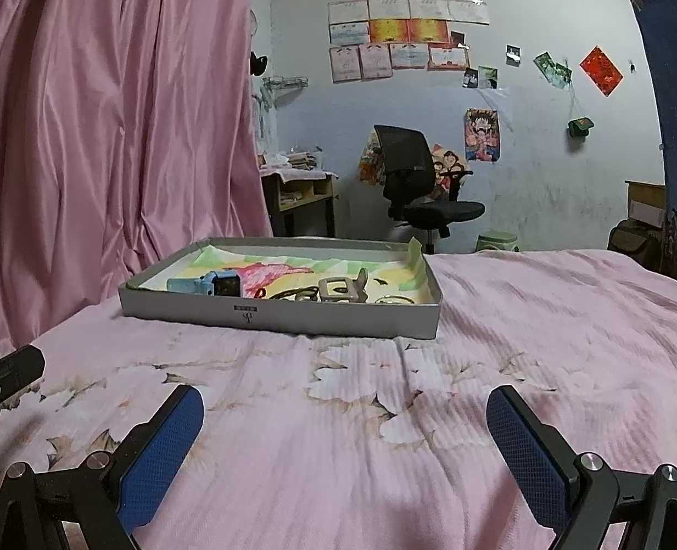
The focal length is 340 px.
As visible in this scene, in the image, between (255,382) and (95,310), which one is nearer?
(255,382)

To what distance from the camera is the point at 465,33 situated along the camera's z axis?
178.7cm

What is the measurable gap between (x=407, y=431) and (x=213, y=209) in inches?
42.44

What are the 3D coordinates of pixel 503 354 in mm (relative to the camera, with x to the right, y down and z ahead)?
(137, 65, 251)

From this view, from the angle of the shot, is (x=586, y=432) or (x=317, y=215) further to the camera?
(x=317, y=215)

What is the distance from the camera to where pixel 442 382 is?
0.217 m

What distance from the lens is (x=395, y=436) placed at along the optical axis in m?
0.175

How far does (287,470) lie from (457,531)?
0.082 metres

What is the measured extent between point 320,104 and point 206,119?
1.219 meters

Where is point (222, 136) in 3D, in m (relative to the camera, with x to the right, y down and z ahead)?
(-0.428, -0.515, 1.126)

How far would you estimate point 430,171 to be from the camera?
1.961 metres

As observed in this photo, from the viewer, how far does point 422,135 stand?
2.049 metres

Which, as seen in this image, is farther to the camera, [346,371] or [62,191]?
[62,191]

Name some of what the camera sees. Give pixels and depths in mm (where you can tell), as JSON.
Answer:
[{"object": "black office chair", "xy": [416, 195], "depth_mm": 1971}, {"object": "small desk", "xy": [300, 191]}, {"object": "blue watch", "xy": [205, 283], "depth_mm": 321}, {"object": "shallow grey box", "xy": [279, 314], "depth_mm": 305}]

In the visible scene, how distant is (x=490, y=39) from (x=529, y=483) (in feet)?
8.582

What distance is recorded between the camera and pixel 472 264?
1.799 ft

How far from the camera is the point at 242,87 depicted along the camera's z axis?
1.149 m

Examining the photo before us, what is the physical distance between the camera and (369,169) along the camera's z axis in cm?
219.0
